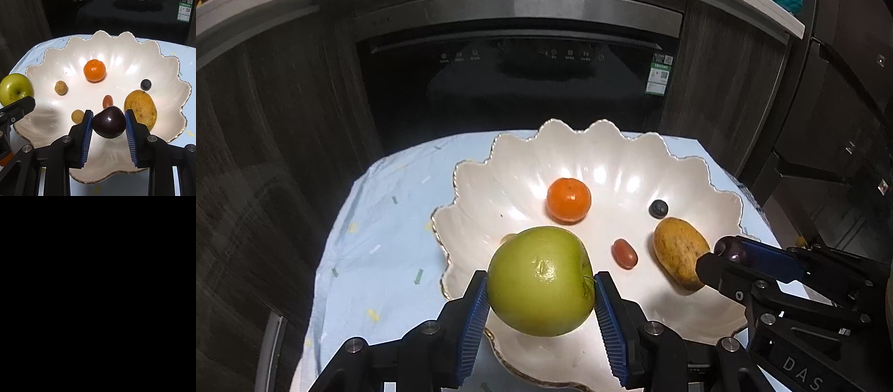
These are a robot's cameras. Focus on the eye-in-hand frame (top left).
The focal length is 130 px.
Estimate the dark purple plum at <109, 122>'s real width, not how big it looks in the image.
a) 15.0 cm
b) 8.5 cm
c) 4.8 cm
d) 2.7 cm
d
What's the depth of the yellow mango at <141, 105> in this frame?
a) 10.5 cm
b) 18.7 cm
b
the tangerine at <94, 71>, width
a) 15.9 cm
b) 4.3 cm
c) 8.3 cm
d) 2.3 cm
b
